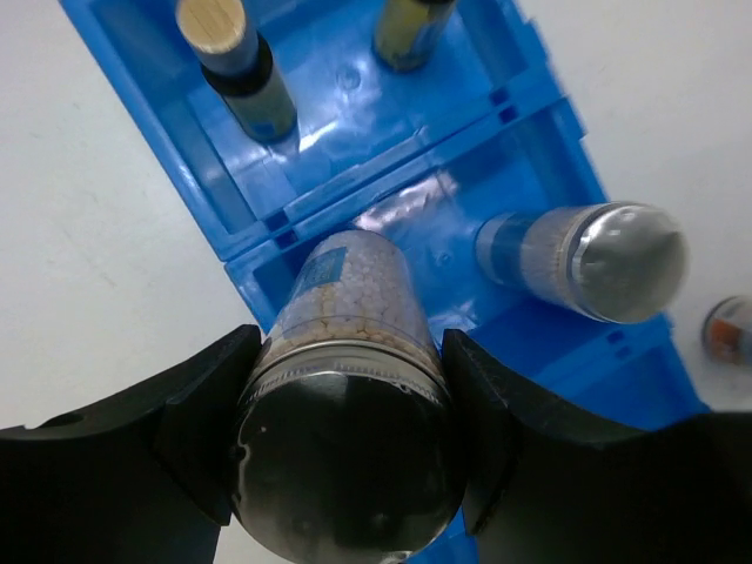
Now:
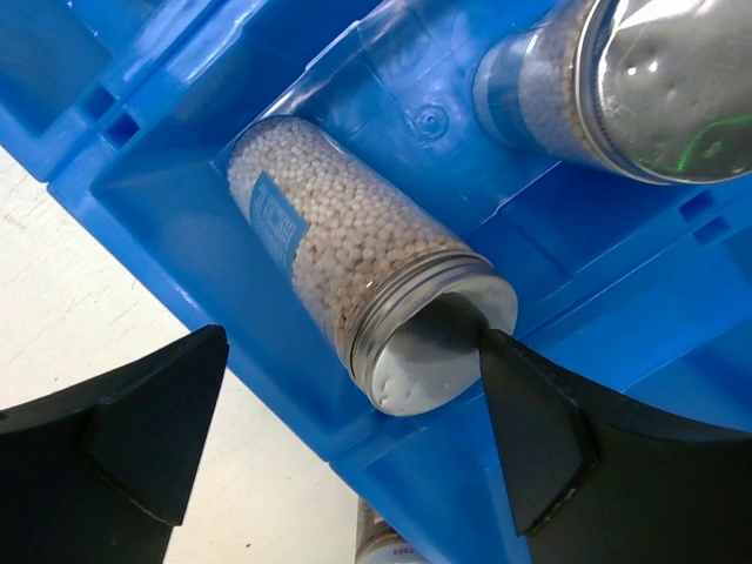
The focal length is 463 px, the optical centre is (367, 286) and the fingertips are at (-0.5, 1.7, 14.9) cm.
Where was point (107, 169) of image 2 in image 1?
[268, 260]
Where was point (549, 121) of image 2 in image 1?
[540, 277]
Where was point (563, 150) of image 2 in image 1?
[546, 294]
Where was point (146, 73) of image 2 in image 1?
[312, 211]
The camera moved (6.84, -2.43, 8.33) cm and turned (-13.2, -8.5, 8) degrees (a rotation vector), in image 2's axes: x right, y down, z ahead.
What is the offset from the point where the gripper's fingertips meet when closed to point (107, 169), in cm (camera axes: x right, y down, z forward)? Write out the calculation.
Match in image 1: (268, 260)
Lens distortion: small
Corrected for the turn = (268, 260) rotated by (13.2, 8.5, -8) degrees = (326, 161)
Shift in x = 326 − 107 = 219 px
Pixels from centre = 326 − 367 = -41 px
Depth = (focal length × move right − pixels from centre × move ahead) / shift = (463 × 6.84 − (-41) × 8.33) / 219 = (3166.92 − (-341.53)) / 219 = 3508.45 / 219 = 16.0 cm
Right of the camera = (x − centre x) × depth / focal length = (107 − 367) × 16.0 / 463 = -9.0 cm
Down from the camera = (y − centre y) × depth / focal length = (169 − 286) × 16.0 / 463 = -4.0 cm
From the fingertips = (right, down, depth) − fingertips = (-9.0, -4.0, 16.0) − (-0.5, 1.7, 14.9) = (-8.5, -5.7, 1.1) cm
If I closed now, would that point be between the fingertips? no
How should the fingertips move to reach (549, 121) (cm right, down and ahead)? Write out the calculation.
Match in image 1: (540, 277)
Lens distortion: small
Corrected for the turn = (540, 277) rotated by (13.2, 8.5, -8) degrees = (621, 131)
Shift in x = 621 − 549 = 72 px
Pixels from centre = 621 − 367 = 254 px
Depth = (focal length × move right − pixels from centre × move ahead) / shift = (463 × 6.84 − 254 × 8.33) / 72 = (3166.92 − 2115.82) / 72 = 1051.1 / 72 = 14.6 cm
Right of the camera = (x − centre x) × depth / focal length = (549 − 367) × 14.6 / 463 = 5.7 cm
Down from the camera = (y − centre y) × depth / focal length = (121 − 286) × 14.6 / 463 = -5.2 cm
From the fingertips = (right, down, depth) − fingertips = (5.7, -5.2, 14.6) − (-0.5, 1.7, 14.9) = (6.2, -6.9, -0.3) cm
If I closed now, would that point be between the fingertips? no
